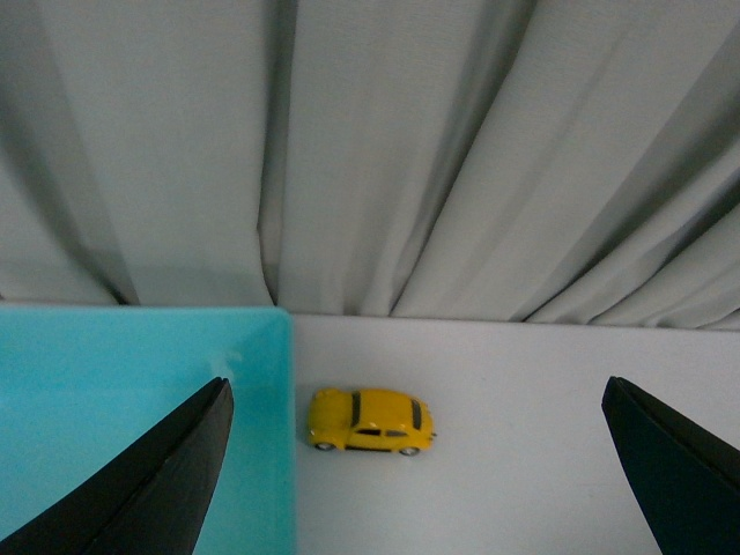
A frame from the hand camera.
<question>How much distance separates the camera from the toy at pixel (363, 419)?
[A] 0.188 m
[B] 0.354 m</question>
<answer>B</answer>
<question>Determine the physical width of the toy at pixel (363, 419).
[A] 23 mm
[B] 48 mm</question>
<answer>B</answer>
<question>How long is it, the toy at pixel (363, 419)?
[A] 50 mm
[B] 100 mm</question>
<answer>B</answer>
